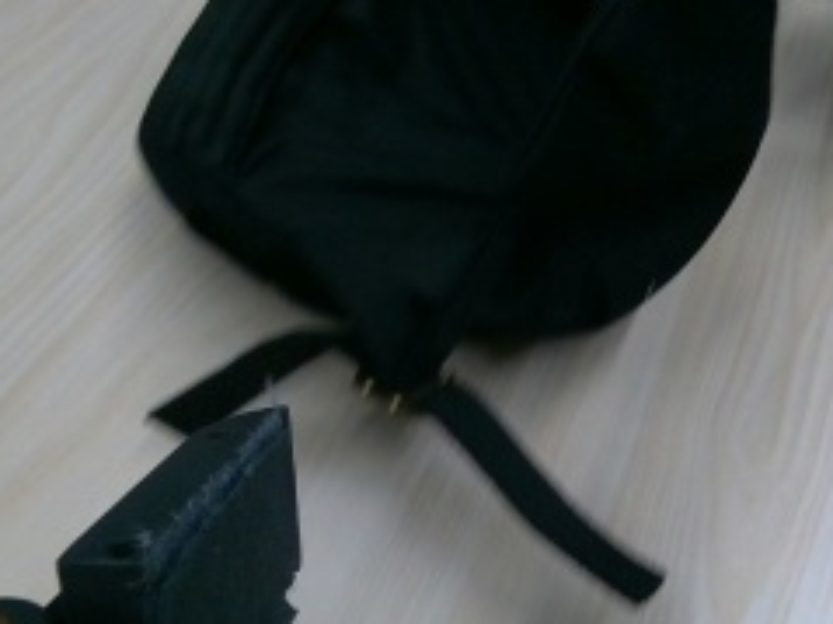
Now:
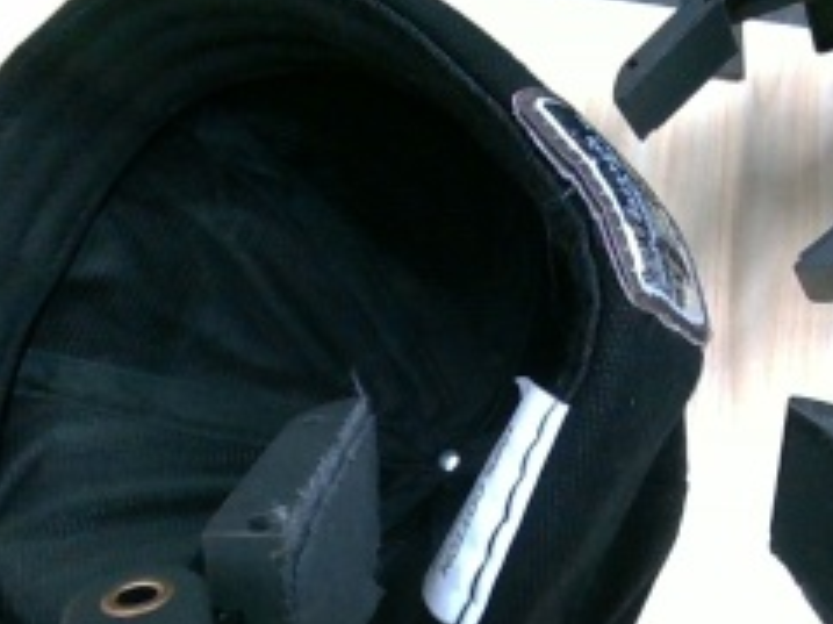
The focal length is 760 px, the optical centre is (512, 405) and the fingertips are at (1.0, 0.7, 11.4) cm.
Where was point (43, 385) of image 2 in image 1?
[298, 90]
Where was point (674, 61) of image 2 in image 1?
out of view
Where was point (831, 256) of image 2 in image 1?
out of view
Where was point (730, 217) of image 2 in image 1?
out of view
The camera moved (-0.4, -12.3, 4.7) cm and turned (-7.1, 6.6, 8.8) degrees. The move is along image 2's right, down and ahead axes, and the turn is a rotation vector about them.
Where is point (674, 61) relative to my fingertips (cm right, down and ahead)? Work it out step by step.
In image 1: out of view, so can't triangulate
Depth by eye ≈ 22.3 cm
Right of the camera = (x - centre x) × depth / focal length = (674 - 512) × 22.3 / 760 = 4.8 cm
Down from the camera = (y - centre y) × depth / focal length = (61 - 405) × 22.3 / 760 = -10.1 cm
Offset = (right, down, depth) - fingertips = (4.8, -10.1, 22.3) - (1.0, 0.7, 11.4) = (3.8, -10.8, 10.9) cm
Between the fingers? no
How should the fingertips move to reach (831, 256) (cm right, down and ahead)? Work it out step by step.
In image 1: out of view, so can't triangulate
Depth by eye ≈ 17.7 cm
Right of the camera = (x - centre x) × depth / focal length = (831 - 512) × 17.7 / 760 = 7.4 cm
Down from the camera = (y - centre y) × depth / focal length = (256 - 405) × 17.7 / 760 = -3.5 cm
Offset = (right, down, depth) - fingertips = (7.4, -3.5, 17.7) - (1.0, 0.7, 11.4) = (6.4, -4.2, 6.3) cm
Between the fingers? no
